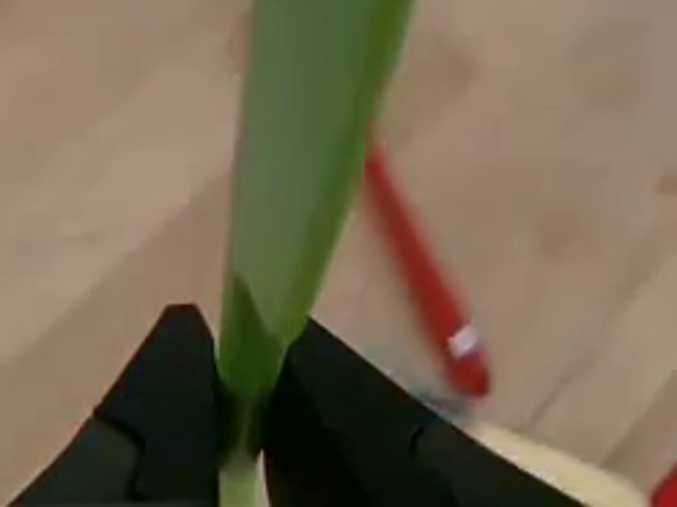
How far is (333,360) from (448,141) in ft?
1.08

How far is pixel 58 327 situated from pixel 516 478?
0.27m

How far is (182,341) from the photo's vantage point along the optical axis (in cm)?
9.4

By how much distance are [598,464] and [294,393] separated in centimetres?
40.4

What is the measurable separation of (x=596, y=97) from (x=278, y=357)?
399 mm

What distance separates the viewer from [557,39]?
17.52 inches

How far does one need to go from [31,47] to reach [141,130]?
2.04 inches

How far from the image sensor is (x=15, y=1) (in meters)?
0.30

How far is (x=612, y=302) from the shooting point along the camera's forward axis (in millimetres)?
464

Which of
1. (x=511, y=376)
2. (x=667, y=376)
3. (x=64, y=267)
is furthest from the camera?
(x=667, y=376)

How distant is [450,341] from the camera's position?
397mm

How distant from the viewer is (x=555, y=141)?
0.44 meters

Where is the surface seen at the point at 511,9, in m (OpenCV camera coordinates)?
(0.078, -0.114, 0.430)

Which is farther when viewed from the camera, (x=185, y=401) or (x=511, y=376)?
(x=511, y=376)

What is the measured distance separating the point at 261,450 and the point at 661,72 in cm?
43.6

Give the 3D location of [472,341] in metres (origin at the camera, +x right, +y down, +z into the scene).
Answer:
(0.054, 0.037, 0.402)

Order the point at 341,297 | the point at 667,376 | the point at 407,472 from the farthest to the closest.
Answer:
the point at 667,376 → the point at 341,297 → the point at 407,472

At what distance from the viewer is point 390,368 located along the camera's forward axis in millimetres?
394

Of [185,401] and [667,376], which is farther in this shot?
[667,376]

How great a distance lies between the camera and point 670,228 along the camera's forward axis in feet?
1.59

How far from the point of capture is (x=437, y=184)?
40.7cm

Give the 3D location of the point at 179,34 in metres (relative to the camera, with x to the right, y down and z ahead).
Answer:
(-0.062, -0.086, 0.338)

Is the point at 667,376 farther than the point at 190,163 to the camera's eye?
Yes
